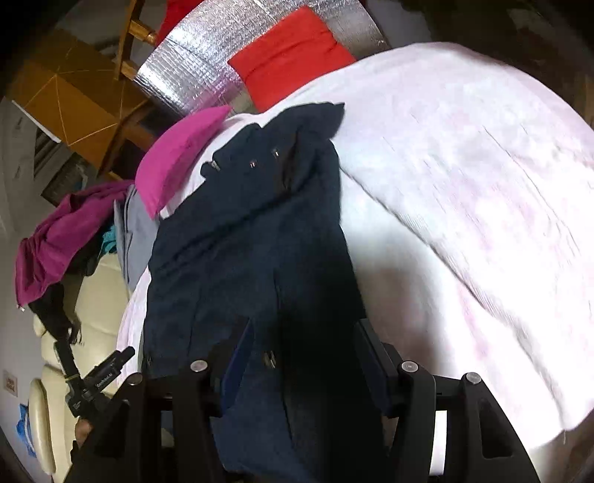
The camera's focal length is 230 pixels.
Q: Tell me the distance from the viewpoint to point <401, 269>. Reply in plain English.
A: Roughly 154 mm from the viewpoint.
Q: What's the distance to point <227, 206> from the camera position? Reply in plain English.
A: 307 mm, roughly.
Q: In this picture, how far from the camera is point <126, 279>? Reply in plain English.
A: Point <126, 279> sits about 675 mm away.
Q: How much extra depth does point <159, 307> have over point <321, 197>? Reply in plain English.
A: Approximately 143 mm.
Q: Pick the nearer of point <451, 265> and point <241, 258>. Reply in plain English.
A: Point <451, 265>, by the look of it.
